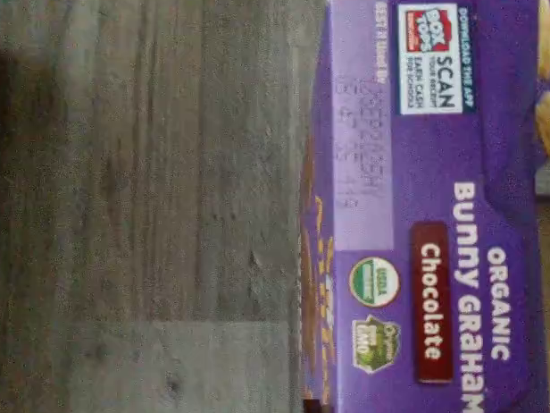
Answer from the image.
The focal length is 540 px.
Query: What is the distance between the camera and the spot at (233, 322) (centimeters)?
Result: 45.2 centimeters.
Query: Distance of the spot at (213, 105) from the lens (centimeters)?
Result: 49.7 centimeters.
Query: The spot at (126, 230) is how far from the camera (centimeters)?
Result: 47.9 centimeters.
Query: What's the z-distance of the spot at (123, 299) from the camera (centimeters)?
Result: 46.6 centimeters.
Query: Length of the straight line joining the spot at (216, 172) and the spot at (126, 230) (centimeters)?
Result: 9.5 centimeters.
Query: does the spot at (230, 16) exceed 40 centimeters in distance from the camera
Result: Yes.
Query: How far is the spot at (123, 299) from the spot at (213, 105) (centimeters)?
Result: 19.0 centimeters.
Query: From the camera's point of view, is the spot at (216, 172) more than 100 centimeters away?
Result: No.
